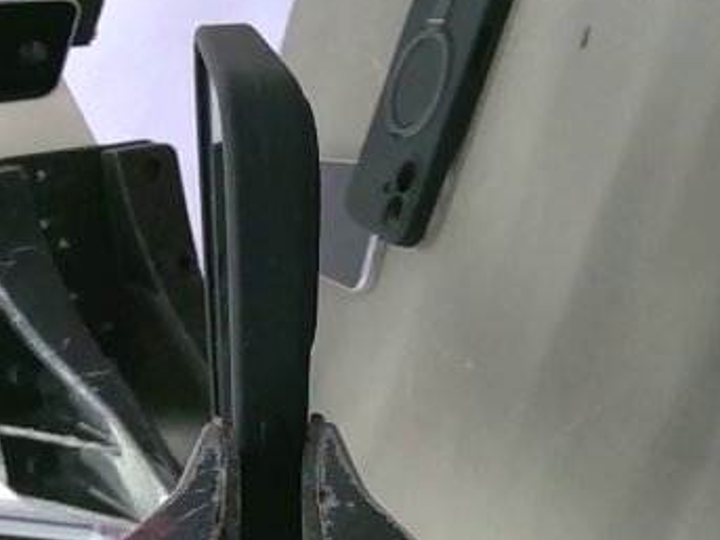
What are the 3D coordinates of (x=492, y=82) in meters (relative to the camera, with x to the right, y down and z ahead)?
(0.058, -0.083, 0.378)

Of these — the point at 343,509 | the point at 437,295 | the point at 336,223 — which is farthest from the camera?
the point at 336,223

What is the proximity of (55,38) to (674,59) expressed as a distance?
0.19 meters

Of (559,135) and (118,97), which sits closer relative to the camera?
(559,135)

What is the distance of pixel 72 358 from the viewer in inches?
8.41

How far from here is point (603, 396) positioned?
10.60 inches

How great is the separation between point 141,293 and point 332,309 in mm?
249

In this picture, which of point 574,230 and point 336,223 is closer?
point 574,230

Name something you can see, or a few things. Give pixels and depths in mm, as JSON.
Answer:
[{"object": "phone case", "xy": [257, 238], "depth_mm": 108}]

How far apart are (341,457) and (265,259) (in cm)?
3.5

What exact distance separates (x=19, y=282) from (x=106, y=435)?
0.05 m

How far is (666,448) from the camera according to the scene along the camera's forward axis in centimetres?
24.1

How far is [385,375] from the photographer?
1.349 ft

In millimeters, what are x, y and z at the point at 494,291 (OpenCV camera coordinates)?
(54, 9, 340)

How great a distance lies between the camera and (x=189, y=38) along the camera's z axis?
0.73 meters

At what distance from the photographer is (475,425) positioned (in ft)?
1.09

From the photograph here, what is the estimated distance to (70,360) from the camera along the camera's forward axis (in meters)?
0.21

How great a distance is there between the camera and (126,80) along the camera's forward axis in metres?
0.72
